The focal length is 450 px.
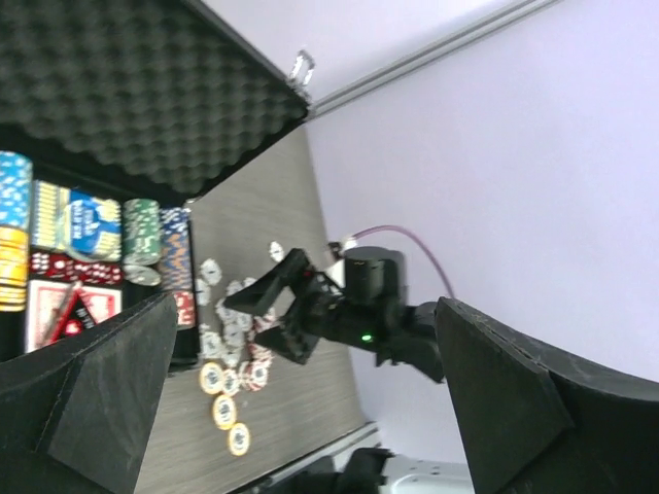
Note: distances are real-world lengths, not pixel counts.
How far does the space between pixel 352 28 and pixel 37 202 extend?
2.174 feet

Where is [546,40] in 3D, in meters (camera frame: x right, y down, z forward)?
(0.412, -0.393, 0.856)

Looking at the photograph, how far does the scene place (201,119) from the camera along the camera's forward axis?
0.461 meters

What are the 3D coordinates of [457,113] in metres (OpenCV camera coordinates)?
(0.261, -0.273, 0.919)

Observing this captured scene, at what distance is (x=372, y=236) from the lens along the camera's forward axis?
970 mm

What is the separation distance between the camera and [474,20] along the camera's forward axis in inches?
35.47

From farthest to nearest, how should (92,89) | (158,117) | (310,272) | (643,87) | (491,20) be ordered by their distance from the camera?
(491,20), (643,87), (310,272), (158,117), (92,89)

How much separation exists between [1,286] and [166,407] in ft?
0.756

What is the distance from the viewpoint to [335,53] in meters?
0.903

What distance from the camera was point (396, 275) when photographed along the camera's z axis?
490 millimetres

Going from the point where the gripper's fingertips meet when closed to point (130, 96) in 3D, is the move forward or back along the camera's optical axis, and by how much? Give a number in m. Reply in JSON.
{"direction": "forward", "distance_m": 0.253}

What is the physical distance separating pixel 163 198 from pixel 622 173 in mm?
744

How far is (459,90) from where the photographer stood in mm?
924

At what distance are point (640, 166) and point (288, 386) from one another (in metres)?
0.691

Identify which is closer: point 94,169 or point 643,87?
point 94,169

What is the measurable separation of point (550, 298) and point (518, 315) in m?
0.061

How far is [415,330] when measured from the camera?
48.0 cm

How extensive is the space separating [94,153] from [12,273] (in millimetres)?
155

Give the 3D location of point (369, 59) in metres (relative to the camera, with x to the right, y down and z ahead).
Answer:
(0.084, -0.400, 0.948)

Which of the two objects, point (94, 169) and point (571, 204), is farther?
point (571, 204)

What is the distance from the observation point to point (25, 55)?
33.3cm

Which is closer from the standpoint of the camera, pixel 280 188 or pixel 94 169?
pixel 94 169

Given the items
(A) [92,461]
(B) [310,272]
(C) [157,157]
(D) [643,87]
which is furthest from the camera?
(D) [643,87]

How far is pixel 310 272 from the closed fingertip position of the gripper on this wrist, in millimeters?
423

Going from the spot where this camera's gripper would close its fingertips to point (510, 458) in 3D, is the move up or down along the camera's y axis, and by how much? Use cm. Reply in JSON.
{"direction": "down", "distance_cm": 2.5}

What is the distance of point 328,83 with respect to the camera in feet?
3.284

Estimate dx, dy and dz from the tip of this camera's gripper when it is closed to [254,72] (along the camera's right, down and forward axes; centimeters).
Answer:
(-6.3, -18.7, 27.7)
